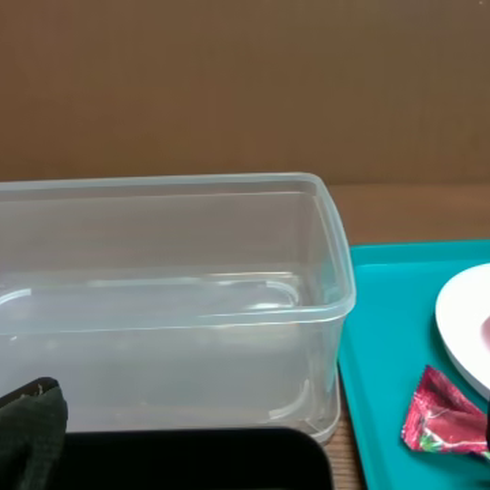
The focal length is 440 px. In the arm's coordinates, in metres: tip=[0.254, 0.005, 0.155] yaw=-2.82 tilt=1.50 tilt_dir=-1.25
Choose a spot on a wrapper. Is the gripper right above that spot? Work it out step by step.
Wrapper: at (440, 417)
Where the gripper would land: below the picture
Offset right in the picture: about 0.099 m
Offset up in the picture: about 0.114 m
Picture right, in the arm's axes = (cos(yaw), sin(yaw)) = (cos(-2.82), sin(-2.82)) = (-0.949, -0.316)
Picture up, in the arm's axes = (-sin(yaw), cos(yaw)) = (0.316, -0.949)
Move = offset right * picture right + offset up * picture up = 0.099 * (-0.949, -0.316) + 0.114 * (0.316, -0.949) = (-0.058, -0.139) m
Target = tip + move = (0.254, 0.005) + (-0.058, -0.139) = (0.196, -0.134) m
Length of the move = sqrt((-0.058)^2 + (-0.139)^2) = 0.151 m
Lined up (within 0.02 m)? 0.151 >= 0.02, so no
